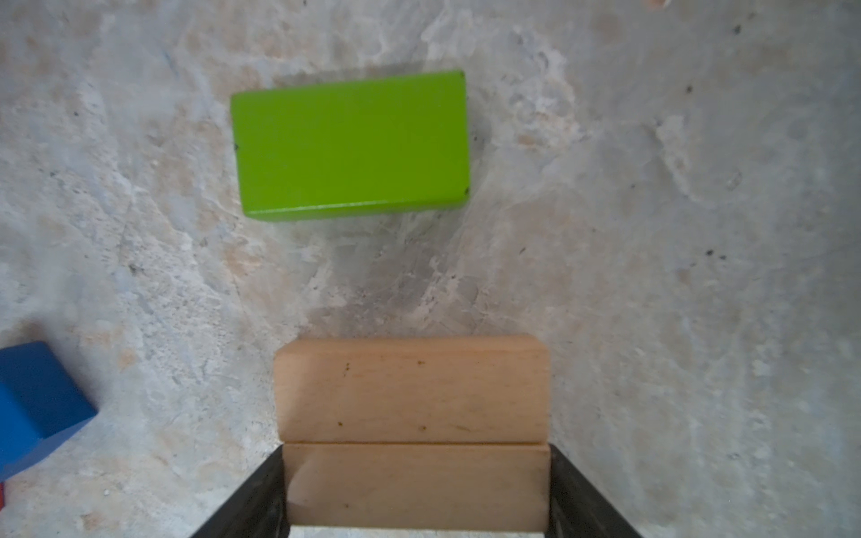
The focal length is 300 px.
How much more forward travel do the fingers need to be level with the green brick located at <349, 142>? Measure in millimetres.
23 millimetres
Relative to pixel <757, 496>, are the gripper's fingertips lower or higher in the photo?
Higher
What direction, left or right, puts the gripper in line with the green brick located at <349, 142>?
Left
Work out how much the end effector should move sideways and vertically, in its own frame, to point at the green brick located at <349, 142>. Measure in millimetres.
16 millimetres to the left, then 84 millimetres up
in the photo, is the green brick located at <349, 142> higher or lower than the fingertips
Higher
